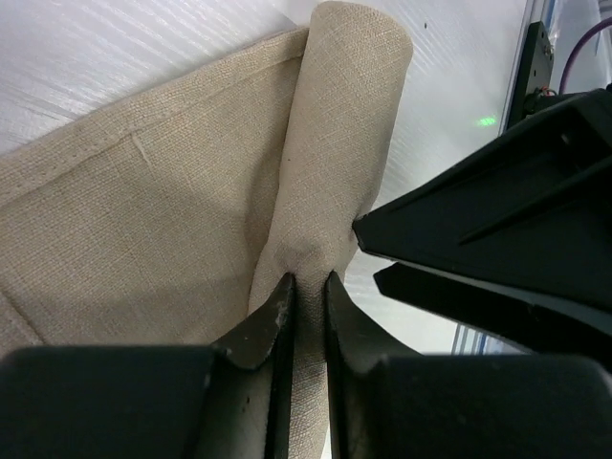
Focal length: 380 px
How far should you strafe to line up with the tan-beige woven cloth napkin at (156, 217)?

4.9cm left

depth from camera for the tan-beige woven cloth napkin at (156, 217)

12.3cm

